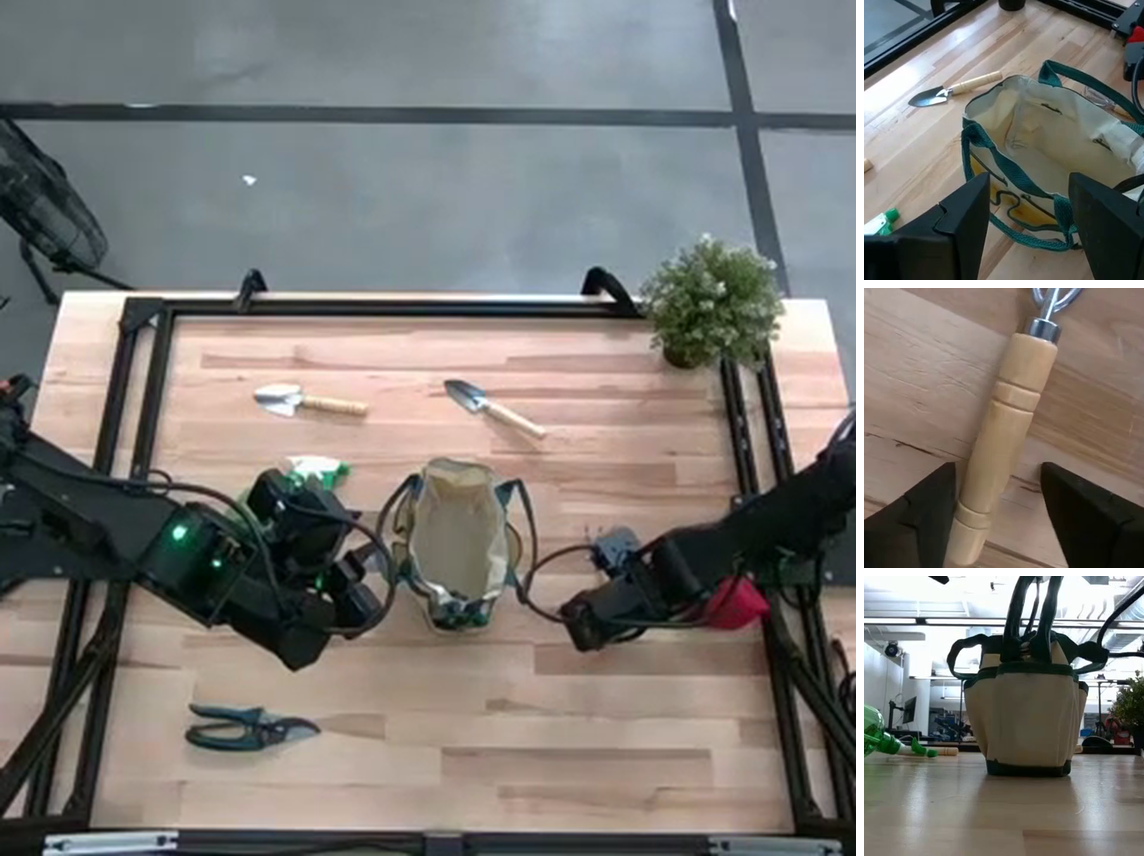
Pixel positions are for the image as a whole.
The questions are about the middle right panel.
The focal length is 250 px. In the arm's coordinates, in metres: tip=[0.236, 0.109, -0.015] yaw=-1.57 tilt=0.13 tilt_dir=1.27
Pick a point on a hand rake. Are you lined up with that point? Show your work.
Hand rake: at (1009, 428)
Spot straight below the gripper: (1003, 470)
Error right in the picture ~ 0.002 m
Error up in the picture ~ 0.022 m
Picture right, in the arm's axes = (cos(yaw), sin(yaw)) = (cos(-1.57), sin(-1.57)) = (0.001, -1.000)
Picture up, in the arm's axes = (-sin(yaw), cos(yaw)) = (1.000, 0.001)
Move = error right * picture right + error up * picture up = 0.002 * (0.001, -1.000) + 0.022 * (1.000, 0.001) = (0.022, -0.002) m
Goal = tip + move = (0.236, 0.109) + (0.022, -0.002) = (0.258, 0.107) m
Length of the move = sqrt(0.022**2 + (-0.002)**2) = 0.022 m
Lined up (within 0.02 m)? 0.022 >= 0.02, so no
